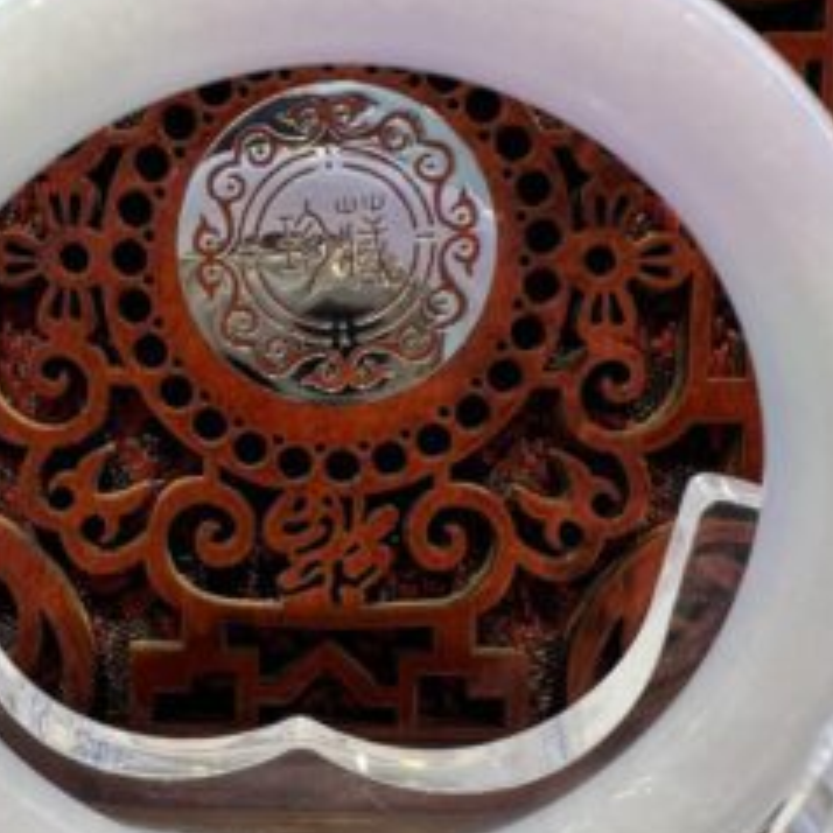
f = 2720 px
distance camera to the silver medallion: 24.4 cm
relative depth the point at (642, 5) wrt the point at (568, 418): -7.9 cm
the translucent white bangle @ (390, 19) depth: 17.0 cm
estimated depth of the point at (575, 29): 16.8 cm
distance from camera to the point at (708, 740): 17.7 cm
